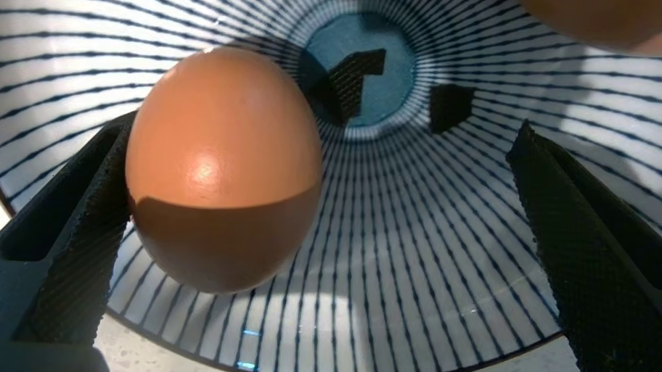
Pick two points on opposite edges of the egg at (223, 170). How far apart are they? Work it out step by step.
Real size ≈ 4.0 cm
Edge pixels: (125, 170), (321, 170)
Size in the image = 321 - 125 = 196 px
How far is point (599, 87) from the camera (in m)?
0.121
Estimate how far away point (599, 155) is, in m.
0.127
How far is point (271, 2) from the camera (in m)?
0.117
